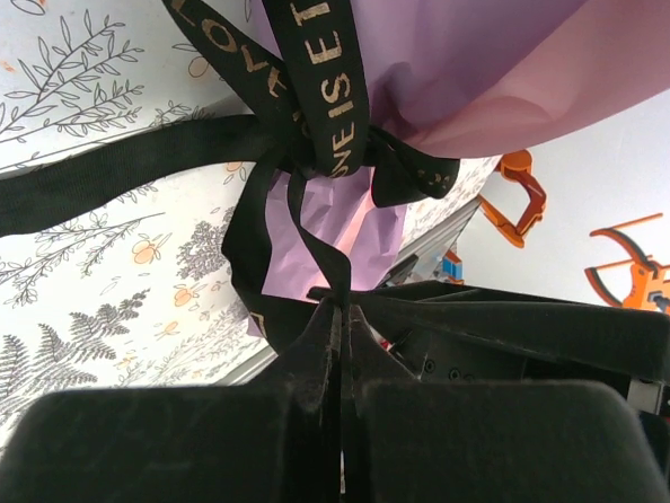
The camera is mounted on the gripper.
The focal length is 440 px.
From where the picture was taken, the ribbon at (x=319, y=84) is about 5 inches away.
The camera sees the point at (x=411, y=271) at a depth of 29 inches.
Of the point at (x=416, y=306) and the point at (x=662, y=184), the one sitting further away is the point at (x=662, y=184).
Between the point at (x=10, y=138) and the point at (x=179, y=273), the one lying at greater depth is the point at (x=179, y=273).
The point at (x=465, y=138) sits 6 inches from the camera.
The point at (x=174, y=16) has a depth from the camera of 5 inches.
